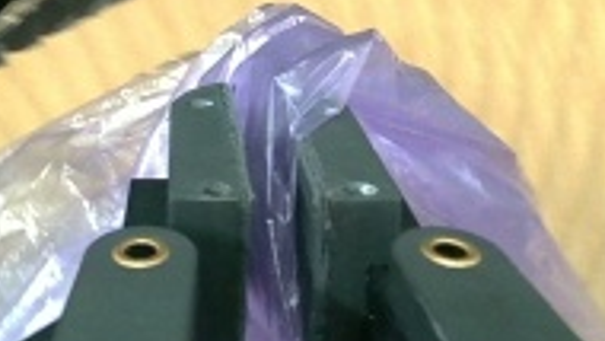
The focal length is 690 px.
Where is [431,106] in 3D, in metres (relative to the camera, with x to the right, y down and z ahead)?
(0.019, -0.010, 0.106)

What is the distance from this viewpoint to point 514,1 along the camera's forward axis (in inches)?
7.70

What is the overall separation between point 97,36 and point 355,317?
15.6cm

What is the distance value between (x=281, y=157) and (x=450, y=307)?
0.03 metres

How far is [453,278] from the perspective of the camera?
0.07m

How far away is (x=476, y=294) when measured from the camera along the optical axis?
0.212ft

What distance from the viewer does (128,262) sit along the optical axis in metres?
0.07

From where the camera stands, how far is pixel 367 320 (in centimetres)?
7.7

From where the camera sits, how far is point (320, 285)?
76 mm

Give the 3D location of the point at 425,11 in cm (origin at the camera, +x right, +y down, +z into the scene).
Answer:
(3.6, -4.8, 21.0)

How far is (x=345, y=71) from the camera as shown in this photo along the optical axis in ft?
0.34

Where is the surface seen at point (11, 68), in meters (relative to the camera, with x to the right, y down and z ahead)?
(-0.087, -0.030, 0.196)

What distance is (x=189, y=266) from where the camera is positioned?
0.07m

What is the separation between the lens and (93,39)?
20.6 centimetres
